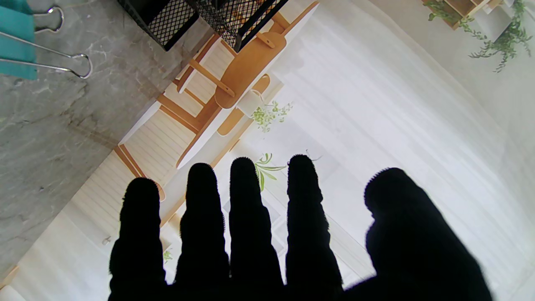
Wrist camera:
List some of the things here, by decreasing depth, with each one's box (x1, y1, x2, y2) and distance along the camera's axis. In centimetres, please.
- black mesh basket: [118, 0, 199, 51], 23.4 cm
- black mesh basket: [187, 0, 288, 52], 20.2 cm
- teal binder clip: [0, 0, 92, 80], 13.8 cm

